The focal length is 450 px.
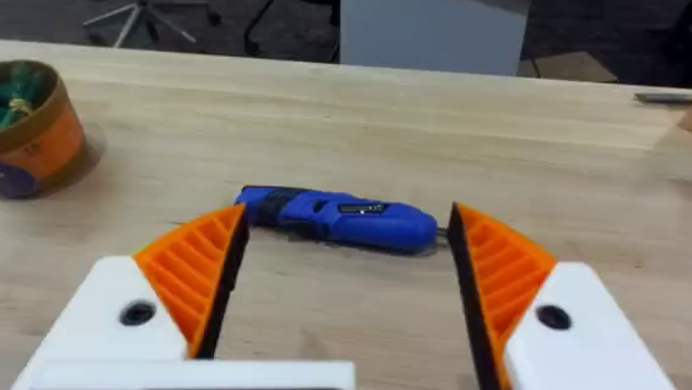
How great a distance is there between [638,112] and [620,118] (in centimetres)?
3.0

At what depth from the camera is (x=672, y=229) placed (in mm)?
540

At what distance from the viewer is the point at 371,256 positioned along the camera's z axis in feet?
1.617

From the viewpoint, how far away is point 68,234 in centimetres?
51.7

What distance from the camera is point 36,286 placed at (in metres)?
0.486

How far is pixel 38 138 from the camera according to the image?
449 mm

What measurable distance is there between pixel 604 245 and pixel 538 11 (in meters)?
1.941

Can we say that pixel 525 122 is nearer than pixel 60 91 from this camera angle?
No

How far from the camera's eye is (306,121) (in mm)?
610

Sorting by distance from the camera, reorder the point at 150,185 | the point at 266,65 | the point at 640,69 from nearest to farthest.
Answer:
the point at 150,185
the point at 266,65
the point at 640,69

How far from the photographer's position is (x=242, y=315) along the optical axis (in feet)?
1.494

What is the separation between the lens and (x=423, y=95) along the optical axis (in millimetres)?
635

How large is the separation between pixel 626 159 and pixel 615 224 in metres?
0.101

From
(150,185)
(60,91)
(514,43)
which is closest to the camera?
(60,91)

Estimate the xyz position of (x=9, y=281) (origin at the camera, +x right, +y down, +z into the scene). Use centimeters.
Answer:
(-36.9, 9.4, 48.6)

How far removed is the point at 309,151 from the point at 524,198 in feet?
0.895

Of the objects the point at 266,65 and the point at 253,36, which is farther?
the point at 253,36

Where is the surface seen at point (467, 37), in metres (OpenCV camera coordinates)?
(0.377, -0.490, 1.397)

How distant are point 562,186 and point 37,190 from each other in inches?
24.41

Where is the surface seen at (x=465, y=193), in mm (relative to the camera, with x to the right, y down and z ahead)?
(145, -2, 552)

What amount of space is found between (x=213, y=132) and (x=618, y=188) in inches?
20.55

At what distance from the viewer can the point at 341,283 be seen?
0.473m

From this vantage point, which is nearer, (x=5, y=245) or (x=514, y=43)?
(x=5, y=245)
